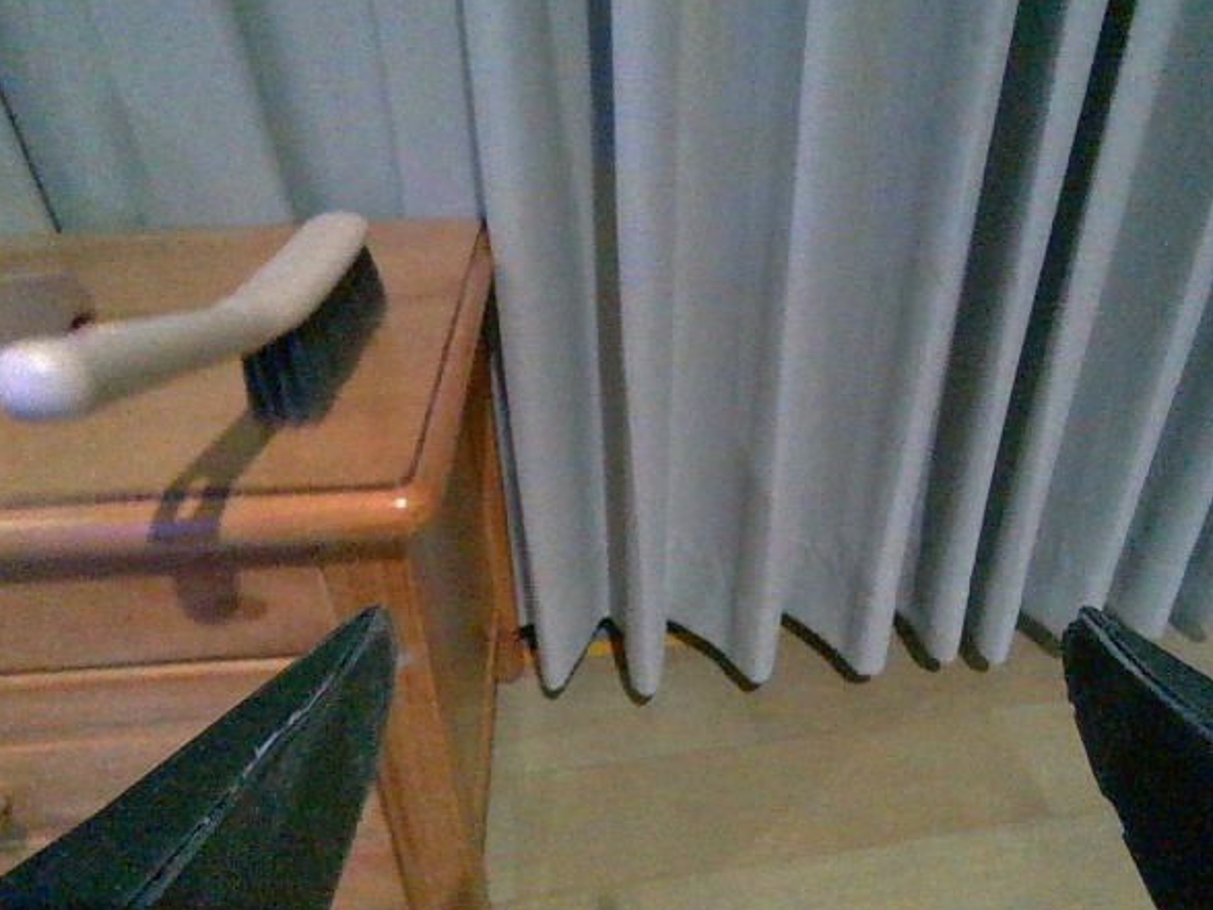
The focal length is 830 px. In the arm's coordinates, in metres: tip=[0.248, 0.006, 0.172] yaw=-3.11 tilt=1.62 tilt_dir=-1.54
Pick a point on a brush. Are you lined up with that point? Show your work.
Brush: at (300, 320)
Where the gripper would land if it went straight down: below the image
Gap right in the image: about -0.192 m
Gap up in the image: about 0.320 m
Image right, in the arm's axes = (cos(yaw), sin(yaw)) = (cos(-3.11), sin(-3.11)) = (-1.000, -0.032)
Image up, in the arm's axes = (-sin(yaw), cos(yaw)) = (0.032, -1.000)
Move = gap right * image right + gap up * image up = -0.192 * (-1.000, -0.032) + 0.320 * (0.032, -1.000) = (0.202, -0.314) m
Goal = tip + move = (0.248, 0.006) + (0.202, -0.314) = (0.450, -0.308) m
Distance to move = sqrt(0.202^2 + (-0.314)^2) = 0.373 m
Lined up (within 0.02 m)? 0.373 >= 0.02, so no
